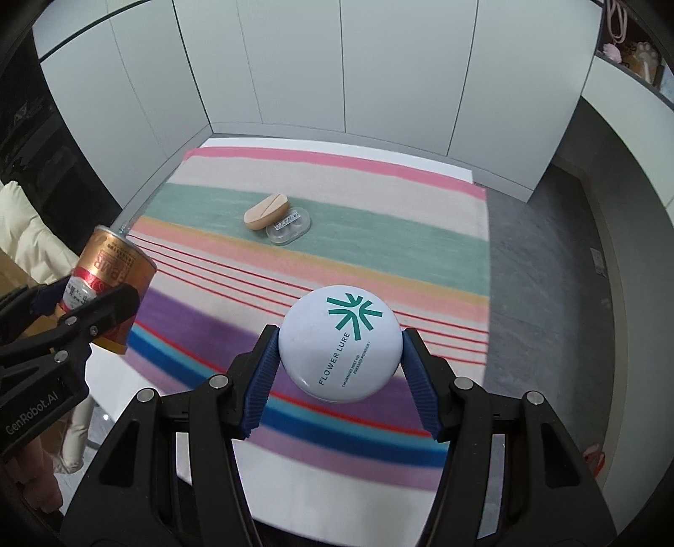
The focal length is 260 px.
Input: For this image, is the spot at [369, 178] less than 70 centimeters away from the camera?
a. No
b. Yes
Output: b.
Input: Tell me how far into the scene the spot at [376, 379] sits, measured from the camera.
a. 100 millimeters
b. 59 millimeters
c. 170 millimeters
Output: a.
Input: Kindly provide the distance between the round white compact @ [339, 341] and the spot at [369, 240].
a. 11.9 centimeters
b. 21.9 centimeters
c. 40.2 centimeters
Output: b.
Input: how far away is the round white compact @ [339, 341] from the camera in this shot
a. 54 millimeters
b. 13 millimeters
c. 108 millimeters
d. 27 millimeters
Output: c.
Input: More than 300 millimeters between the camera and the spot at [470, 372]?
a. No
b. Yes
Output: a.
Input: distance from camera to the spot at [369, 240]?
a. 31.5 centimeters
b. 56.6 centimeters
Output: a.
